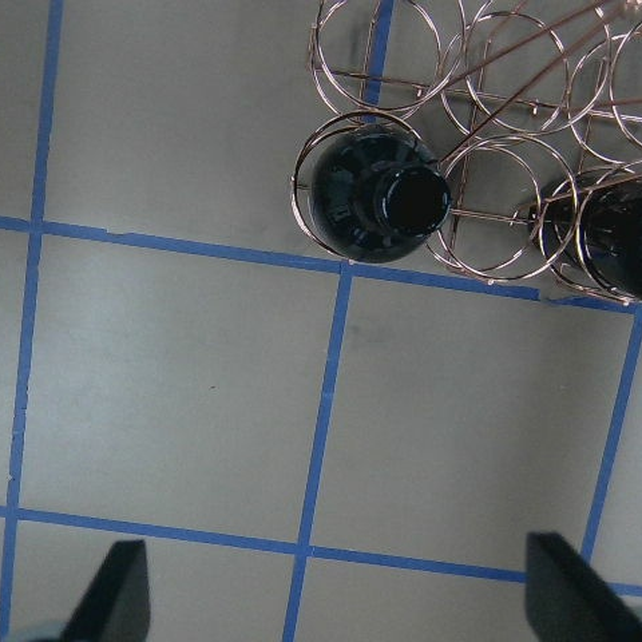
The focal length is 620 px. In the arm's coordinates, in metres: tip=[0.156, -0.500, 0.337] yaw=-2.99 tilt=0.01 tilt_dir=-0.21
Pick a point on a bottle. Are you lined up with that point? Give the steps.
Bottle: at (380, 194)
Spot straight below the gripper: (305, 355)
Gap right in the image ≈ 0.023 m
Gap up in the image ≈ 0.100 m
Image right, in the arm's axes = (cos(yaw), sin(yaw)) = (cos(-2.99), sin(-2.99)) = (-0.989, -0.151)
Image up, in the arm's axes = (-sin(yaw), cos(yaw)) = (0.151, -0.989)
Move = gap right × image right + gap up × image up = 0.023 × (-0.989, -0.151) + 0.100 × (0.151, -0.989) = (-0.008, -0.102) m
New position = tip + move = (0.156, -0.500) + (-0.008, -0.102) = (0.148, -0.602) m
Distance to move = √((-0.008)² + (-0.102)²) = 0.102 m
Lined up (within 0.02 m)? 0.102 ≥ 0.02, so no
